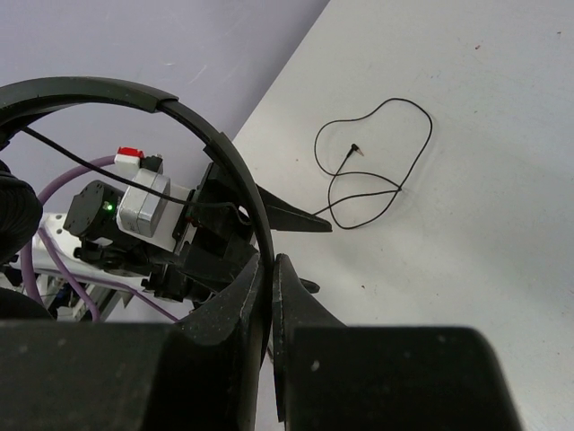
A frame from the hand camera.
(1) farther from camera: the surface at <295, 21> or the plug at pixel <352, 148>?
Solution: The surface at <295, 21>
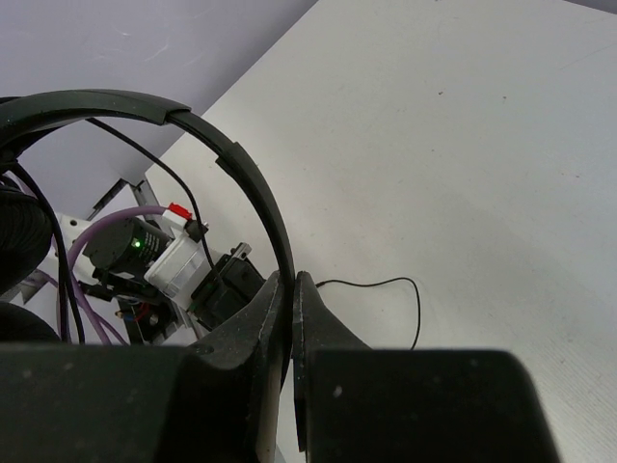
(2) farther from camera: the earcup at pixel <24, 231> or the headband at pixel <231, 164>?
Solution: The earcup
